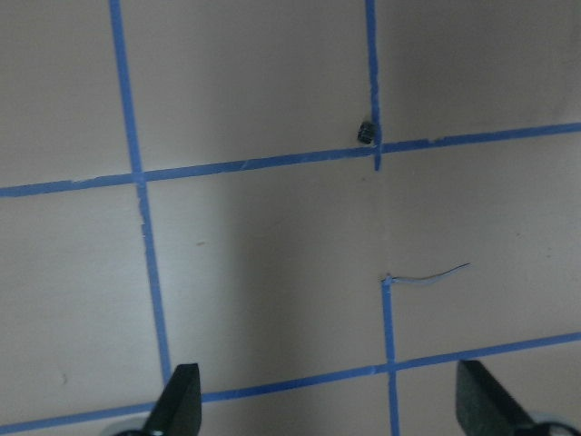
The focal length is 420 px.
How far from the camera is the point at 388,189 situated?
0.443 m

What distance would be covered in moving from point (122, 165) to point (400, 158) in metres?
0.281

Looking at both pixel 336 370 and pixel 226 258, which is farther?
pixel 336 370

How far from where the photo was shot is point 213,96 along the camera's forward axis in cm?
41.1

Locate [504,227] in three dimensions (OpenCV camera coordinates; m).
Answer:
(0.232, 0.009, 0.463)

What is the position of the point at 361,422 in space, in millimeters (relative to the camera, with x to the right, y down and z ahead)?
(78, 229, 475)

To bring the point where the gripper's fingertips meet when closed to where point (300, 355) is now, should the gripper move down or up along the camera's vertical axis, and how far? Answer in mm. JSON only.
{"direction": "down", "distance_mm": 90}

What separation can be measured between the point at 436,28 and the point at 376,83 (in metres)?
0.082

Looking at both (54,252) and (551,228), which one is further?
(551,228)

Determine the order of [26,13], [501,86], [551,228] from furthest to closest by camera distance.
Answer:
[551,228] > [501,86] > [26,13]

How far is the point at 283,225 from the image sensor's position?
43.6 centimetres

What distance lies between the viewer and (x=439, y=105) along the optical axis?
0.436 meters

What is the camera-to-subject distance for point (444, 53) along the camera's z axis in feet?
1.409

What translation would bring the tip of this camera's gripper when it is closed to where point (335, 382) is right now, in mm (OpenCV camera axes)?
(35, 123, 305)

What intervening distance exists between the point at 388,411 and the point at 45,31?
52.5cm

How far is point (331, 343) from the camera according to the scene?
0.459 metres

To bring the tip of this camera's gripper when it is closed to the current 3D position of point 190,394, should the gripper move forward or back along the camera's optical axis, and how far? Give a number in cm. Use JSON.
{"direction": "back", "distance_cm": 2.9}

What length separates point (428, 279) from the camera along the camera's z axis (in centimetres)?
46.1

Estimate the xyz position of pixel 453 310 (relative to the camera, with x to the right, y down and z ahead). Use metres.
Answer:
(0.179, 0.101, 0.469)

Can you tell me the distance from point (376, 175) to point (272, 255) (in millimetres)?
136

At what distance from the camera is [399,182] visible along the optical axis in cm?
44.3

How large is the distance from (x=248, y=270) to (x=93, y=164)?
18.4 cm

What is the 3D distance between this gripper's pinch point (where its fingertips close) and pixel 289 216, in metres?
0.282

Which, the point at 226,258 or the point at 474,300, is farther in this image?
the point at 474,300

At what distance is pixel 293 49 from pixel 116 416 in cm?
42.0

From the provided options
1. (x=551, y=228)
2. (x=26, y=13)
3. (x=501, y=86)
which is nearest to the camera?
(x=26, y=13)

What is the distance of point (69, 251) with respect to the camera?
1.366 ft
